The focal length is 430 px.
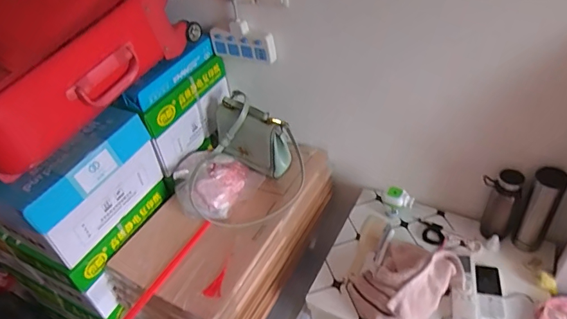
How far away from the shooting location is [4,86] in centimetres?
70.4

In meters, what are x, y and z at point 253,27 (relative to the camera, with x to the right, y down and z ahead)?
(-0.071, -0.314, 1.023)

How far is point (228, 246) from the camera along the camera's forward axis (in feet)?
3.262

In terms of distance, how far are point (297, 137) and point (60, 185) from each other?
1.988 feet

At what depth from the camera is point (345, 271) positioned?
1027mm

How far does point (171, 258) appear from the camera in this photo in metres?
1.008

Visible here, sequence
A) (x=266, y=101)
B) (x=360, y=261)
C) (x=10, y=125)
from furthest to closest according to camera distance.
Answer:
(x=266, y=101) → (x=360, y=261) → (x=10, y=125)

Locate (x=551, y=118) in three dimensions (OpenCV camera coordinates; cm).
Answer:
(60.2, -9.3, 96.8)

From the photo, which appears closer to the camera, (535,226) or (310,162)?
(535,226)

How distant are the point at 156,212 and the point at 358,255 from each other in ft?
1.687

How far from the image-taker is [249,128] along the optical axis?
109.3 cm

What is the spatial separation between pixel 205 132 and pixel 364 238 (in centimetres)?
50.9

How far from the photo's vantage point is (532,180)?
0.917m

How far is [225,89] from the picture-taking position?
1.192m

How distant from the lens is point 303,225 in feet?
3.780

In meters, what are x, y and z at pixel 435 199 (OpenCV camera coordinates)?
(0.410, 0.107, 1.162)

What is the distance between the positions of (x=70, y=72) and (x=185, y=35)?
1.019 feet

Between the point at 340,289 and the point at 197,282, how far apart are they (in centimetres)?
32.5

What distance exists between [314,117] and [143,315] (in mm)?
670

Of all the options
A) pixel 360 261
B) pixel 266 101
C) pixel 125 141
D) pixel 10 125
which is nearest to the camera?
pixel 10 125

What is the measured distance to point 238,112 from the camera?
3.547 feet

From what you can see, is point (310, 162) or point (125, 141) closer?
point (125, 141)
